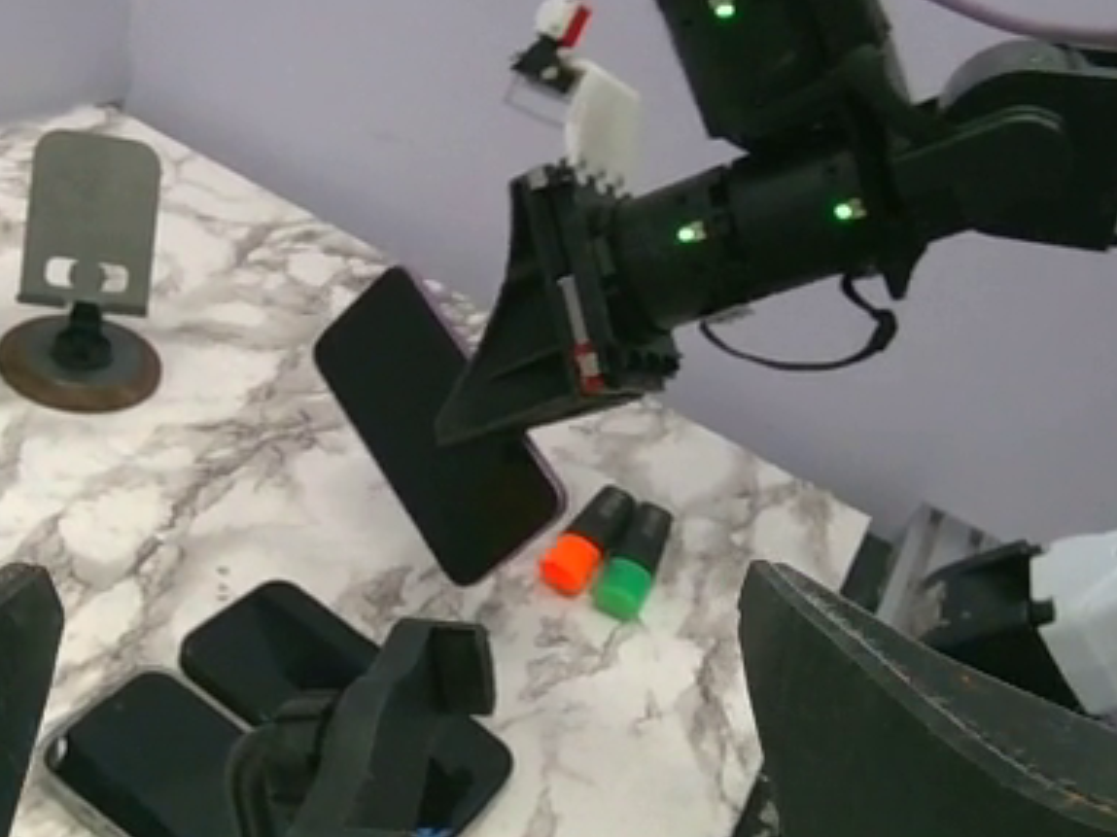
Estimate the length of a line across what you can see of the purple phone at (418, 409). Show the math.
True size ≈ 14.5 cm
Endpoints: (347, 306), (517, 550)
Size in pixels = sqrt((517 - 347)^2 + (550 - 306)^2) = 297 px
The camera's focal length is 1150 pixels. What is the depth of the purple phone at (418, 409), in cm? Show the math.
Distance = focal length * true size / size in pixels = 1150 * 14.5 / 297 = 56.1 cm
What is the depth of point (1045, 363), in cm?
73.1
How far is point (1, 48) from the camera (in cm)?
87.0
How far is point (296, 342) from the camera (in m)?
0.76
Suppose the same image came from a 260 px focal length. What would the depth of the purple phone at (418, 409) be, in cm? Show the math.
Distance = focal length * true size / size in pixels = 260 * 14.5 / 297 = 12.7 cm
